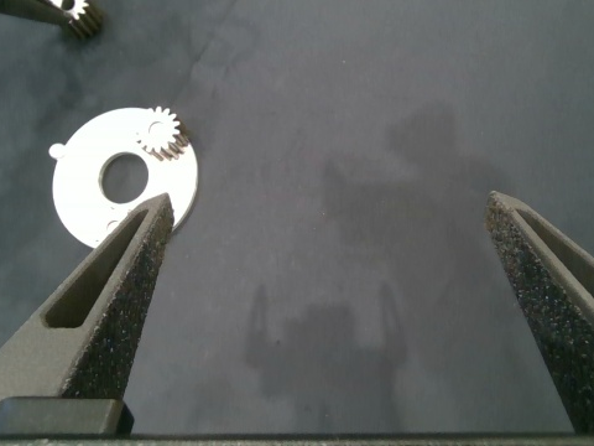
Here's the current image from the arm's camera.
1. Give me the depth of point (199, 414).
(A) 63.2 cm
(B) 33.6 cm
(B)
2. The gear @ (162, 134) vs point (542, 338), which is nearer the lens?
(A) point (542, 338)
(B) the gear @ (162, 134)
(A)
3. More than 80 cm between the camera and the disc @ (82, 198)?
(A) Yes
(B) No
(B)
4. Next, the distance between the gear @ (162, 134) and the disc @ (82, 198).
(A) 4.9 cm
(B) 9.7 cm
(B)
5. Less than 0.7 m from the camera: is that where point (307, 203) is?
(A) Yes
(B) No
(A)
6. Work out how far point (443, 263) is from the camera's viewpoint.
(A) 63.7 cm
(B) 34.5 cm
(B)
